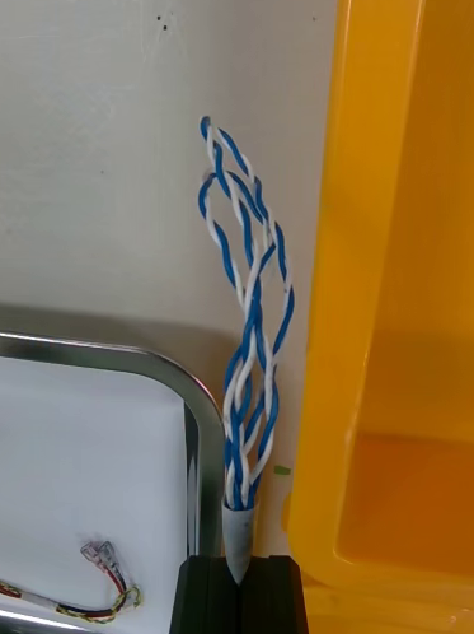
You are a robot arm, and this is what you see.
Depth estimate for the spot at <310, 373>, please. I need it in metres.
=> 0.137 metres
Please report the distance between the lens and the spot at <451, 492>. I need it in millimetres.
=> 193 millimetres
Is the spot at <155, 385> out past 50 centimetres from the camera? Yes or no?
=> no
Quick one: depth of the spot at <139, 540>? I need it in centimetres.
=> 27.2 centimetres
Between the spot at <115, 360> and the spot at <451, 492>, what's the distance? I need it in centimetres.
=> 14.1 centimetres
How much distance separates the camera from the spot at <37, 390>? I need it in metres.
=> 0.236 metres
